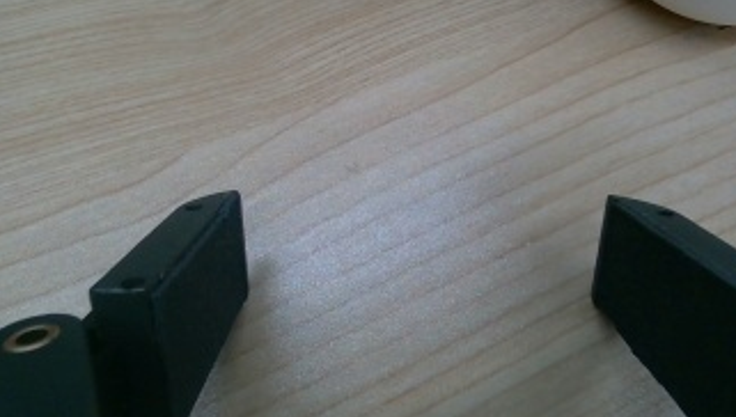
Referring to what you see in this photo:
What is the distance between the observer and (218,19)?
141 mm

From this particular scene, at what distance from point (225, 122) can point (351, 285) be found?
53mm

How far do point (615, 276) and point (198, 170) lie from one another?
92mm

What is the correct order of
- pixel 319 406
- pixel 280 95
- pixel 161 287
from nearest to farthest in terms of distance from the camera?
1. pixel 161 287
2. pixel 319 406
3. pixel 280 95

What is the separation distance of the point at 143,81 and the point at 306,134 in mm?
47

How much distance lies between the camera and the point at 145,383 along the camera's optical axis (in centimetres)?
6.7

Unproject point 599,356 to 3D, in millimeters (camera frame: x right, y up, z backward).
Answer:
(46, -30, -99)

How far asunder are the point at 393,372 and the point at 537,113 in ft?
0.244

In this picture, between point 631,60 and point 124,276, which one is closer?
point 124,276

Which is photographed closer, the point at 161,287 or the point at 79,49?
the point at 161,287

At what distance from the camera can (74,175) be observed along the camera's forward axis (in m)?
0.118

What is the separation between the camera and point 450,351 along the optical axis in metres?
0.100

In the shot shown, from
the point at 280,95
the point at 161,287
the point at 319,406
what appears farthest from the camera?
the point at 280,95

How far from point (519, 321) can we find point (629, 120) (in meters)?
0.063

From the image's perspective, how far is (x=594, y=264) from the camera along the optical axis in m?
0.108

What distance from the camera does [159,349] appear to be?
2.58 inches

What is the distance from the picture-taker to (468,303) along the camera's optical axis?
10.4 cm

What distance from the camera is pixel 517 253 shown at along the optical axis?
109 mm

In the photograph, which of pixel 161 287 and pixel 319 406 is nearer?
pixel 161 287

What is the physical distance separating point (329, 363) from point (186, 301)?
3.7 cm

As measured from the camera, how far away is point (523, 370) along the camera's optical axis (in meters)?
0.098

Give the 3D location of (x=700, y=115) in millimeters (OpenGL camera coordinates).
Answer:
(86, 24, -127)

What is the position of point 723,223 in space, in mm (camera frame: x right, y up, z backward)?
(82, -3, -113)
